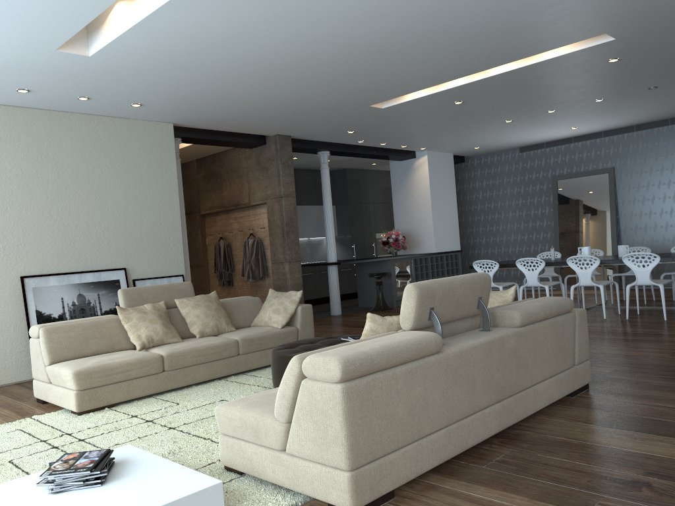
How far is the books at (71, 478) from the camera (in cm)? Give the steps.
Endpoints: (37, 485), (114, 461)
Physical size ≈ 37.9 cm
Size in pixels = √((114 − 37)² + (485 − 461)²) = 81 px
Focal length ≈ 580 px
Distance from the camera = focal length × physical size ÷ size in pixels = 580 × 37.9 ÷ 81 = 271.4 cm
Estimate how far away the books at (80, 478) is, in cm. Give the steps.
Endpoints: (45, 483), (113, 462)
Physical size ≈ 33.3 cm
Size in pixels = √((113 − 45)² + (483 − 462)²) = 71 px
Distance from the camera = focal length × physical size ÷ size in pixels = 580 × 33.3 ÷ 71 = 272.0 cm
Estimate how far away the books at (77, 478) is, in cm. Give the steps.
Endpoints: (48, 492), (111, 468)
Physical size ≈ 31.6 cm
Size in pixels = √((111 − 48)² + (492 − 468)²) = 67 px
Distance from the camera = focal length × physical size ÷ size in pixels = 580 × 31.6 ÷ 67 = 273.6 cm
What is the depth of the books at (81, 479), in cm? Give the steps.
Endpoints: (48, 491), (112, 466)
Physical size ≈ 32.3 cm
Size in pixels = √((112 − 48)² + (491 − 466)²) = 69 px
Distance from the camera = focal length × physical size ÷ size in pixels = 580 × 32.3 ÷ 69 = 271.5 cm
